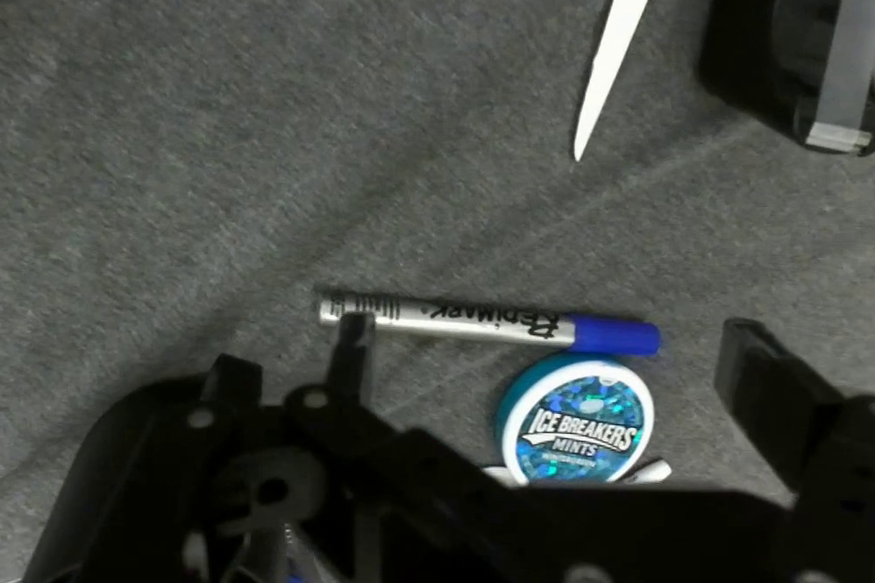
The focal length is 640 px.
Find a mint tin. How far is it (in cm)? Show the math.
Pixel: (581, 421)
Endpoints: (493, 419), (653, 416)
Span in pixels = √((653 − 493)² + (419 − 416)²) = 160 px
Physical span ≈ 7.9 cm
Depth = focal length × physical span ÷ span in pixels = 640 × 7.9 ÷ 160 = 31.6 cm
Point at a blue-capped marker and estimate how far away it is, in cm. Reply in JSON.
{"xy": [459, 320], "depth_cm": 28.1}
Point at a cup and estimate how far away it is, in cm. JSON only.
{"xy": [104, 451], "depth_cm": 23.6}
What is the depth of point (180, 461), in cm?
9.6
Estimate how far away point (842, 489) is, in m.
0.088
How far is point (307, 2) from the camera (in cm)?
23.1
